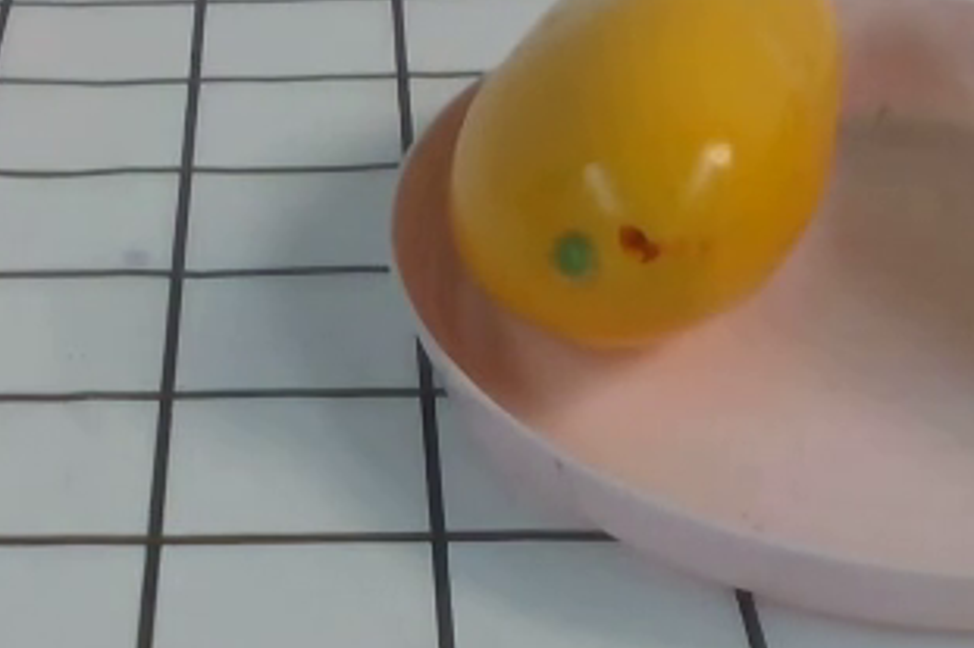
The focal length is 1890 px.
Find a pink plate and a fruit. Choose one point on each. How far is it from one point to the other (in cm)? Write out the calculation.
Pink plate: pixel (931, 433), depth ≈ 32.8 cm
Fruit: pixel (640, 176), depth ≈ 29.8 cm
Gap in the image plane ≈ 6.8 cm
Depth gap = 32.8 - 29.8 = 3.0 cm
Distance = √(gap in the image plane² + depth gap²) = √(6.8² + 3.0²) = 7.4 cm
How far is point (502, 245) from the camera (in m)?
0.31
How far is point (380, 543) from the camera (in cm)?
31.6
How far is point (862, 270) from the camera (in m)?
0.36
